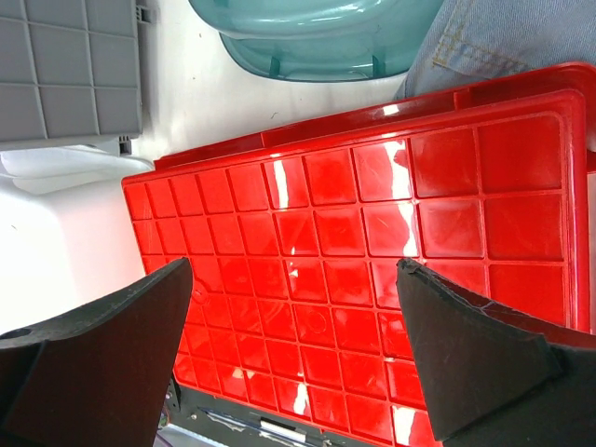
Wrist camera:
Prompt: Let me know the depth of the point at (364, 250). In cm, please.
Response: 26.5

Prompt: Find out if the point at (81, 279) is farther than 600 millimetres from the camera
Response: no

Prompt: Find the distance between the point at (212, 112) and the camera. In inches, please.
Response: 16.0

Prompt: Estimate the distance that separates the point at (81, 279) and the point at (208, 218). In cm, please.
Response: 18.3

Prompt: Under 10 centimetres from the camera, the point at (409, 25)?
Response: no

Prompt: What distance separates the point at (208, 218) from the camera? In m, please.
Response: 0.342

